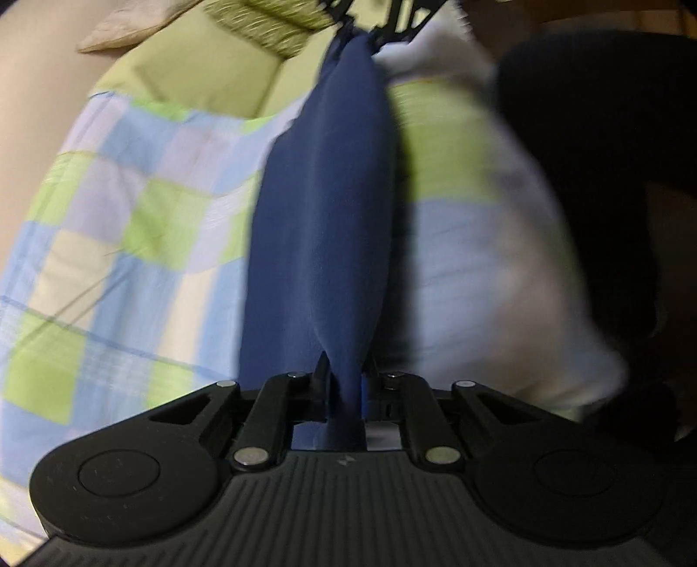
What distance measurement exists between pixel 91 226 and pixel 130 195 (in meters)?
0.102

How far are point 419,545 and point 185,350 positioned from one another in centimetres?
51.5

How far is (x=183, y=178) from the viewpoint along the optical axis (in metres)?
0.583

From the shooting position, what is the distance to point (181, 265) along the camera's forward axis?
1.840 ft

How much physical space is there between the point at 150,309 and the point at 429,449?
592mm

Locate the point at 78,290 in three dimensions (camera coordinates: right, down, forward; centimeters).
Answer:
(-48.0, 1.2, 42.5)

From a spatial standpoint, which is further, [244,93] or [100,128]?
[244,93]

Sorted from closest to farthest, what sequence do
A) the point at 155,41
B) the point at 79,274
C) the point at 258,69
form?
the point at 79,274, the point at 155,41, the point at 258,69

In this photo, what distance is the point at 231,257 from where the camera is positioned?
1.440 ft

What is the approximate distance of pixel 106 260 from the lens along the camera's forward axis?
47.1 cm

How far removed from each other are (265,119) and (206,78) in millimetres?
276

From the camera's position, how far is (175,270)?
0.553 m

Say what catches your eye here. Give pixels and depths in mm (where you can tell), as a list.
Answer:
- green pillow (209,83): 671 mm
- checked bedsheet (130,227): 509 mm
- navy blue garment (322,227)

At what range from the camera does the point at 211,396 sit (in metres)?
0.083

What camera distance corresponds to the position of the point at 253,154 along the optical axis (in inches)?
21.92

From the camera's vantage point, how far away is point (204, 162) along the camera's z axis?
608 mm

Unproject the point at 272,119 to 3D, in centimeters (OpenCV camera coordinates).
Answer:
(-15.3, -32.1, 57.0)

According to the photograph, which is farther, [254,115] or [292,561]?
[254,115]
